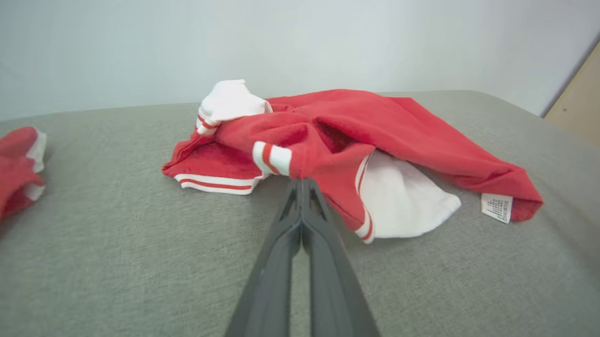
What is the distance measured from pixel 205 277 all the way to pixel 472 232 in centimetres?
20.5

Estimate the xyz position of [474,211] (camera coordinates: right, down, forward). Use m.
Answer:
(0.156, 0.039, 0.208)

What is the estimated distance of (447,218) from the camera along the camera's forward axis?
0.647ft

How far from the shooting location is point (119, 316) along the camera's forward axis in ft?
0.381

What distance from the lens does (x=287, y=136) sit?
0.161 meters

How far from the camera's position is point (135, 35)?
37.2cm

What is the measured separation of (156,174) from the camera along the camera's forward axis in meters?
0.193

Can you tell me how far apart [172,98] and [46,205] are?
1.152 ft

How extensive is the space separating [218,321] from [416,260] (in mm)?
134

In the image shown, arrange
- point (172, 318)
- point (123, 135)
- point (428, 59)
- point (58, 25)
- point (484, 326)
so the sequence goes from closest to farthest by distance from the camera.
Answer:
point (172, 318)
point (484, 326)
point (123, 135)
point (58, 25)
point (428, 59)

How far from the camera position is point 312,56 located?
517 millimetres

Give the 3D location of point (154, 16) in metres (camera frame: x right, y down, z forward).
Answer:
(-0.245, -0.256, 0.368)

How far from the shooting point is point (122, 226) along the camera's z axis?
15.2cm

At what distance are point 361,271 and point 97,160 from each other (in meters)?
0.236

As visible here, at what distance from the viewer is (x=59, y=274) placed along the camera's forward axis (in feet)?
0.410

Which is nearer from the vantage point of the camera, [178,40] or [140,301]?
[140,301]

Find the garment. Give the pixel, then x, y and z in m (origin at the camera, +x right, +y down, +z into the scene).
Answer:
(351, 131), at (0.040, -0.030, 0.186)

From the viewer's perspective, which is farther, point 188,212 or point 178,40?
point 178,40
